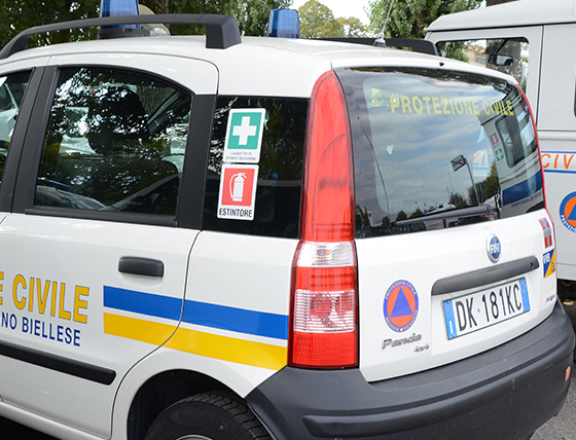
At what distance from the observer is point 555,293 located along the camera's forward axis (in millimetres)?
3750

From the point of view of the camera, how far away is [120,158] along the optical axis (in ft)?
10.6

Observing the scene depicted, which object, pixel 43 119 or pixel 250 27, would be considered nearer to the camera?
pixel 43 119

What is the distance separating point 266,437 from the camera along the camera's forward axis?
108 inches

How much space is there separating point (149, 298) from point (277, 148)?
0.68m

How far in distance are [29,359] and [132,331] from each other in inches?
24.2

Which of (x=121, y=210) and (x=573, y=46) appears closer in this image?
(x=121, y=210)

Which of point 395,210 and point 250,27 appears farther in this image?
point 250,27

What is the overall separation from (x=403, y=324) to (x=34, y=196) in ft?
5.18

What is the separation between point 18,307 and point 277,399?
1289 mm

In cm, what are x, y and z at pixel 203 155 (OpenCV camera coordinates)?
(-29, -22, 293)

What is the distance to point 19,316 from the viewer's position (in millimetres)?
3370

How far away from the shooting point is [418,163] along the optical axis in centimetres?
299

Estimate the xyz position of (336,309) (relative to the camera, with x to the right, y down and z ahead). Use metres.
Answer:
(0.15, 0.27, 2.63)

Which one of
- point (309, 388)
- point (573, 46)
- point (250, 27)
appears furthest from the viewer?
point (250, 27)

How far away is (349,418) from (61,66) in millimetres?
1885

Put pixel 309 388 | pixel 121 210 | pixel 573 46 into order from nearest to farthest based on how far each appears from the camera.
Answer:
pixel 309 388
pixel 121 210
pixel 573 46

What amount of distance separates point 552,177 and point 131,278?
11.1 feet

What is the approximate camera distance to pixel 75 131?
338cm

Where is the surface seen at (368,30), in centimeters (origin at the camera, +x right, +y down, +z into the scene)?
(369, -879, 4090)

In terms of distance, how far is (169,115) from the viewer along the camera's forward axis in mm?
3084

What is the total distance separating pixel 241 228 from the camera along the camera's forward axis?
2791mm

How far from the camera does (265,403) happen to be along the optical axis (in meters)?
2.67
